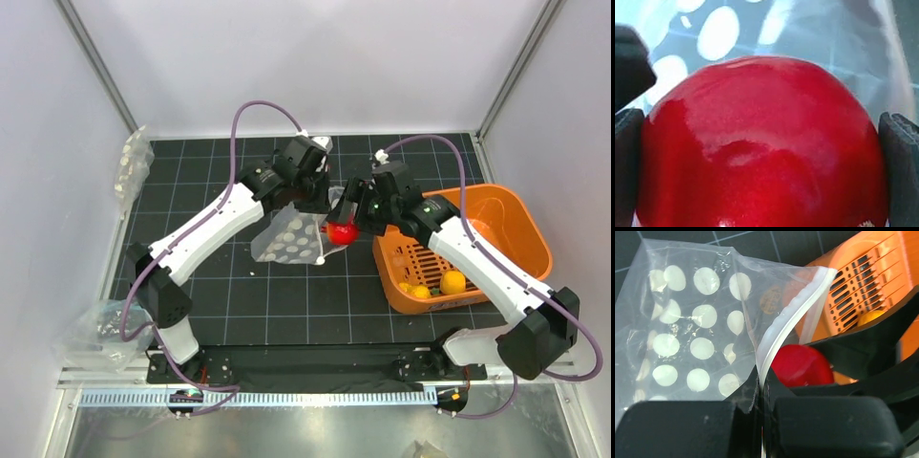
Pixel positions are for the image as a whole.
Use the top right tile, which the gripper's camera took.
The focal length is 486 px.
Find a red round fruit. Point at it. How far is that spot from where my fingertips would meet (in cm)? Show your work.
Where the fingertips would meet: at (762, 123), depth ~ 14.9 cm
Red round fruit: at (763, 181), depth ~ 11.2 cm
Forward = object depth - fingertip depth = 11.2 - 14.9 = -3.7 cm
Right of the fingertips ~ 0.1 cm
Down from the fingertips ~ 0.9 cm
Distance = sqrt(forward**2 + right**2 + down**2) = sqrt((-3.7)**2 + 0.1**2 + 0.9**2) = 3.8 cm
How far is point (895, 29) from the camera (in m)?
0.329
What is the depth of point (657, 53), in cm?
47.1
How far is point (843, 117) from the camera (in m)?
0.125
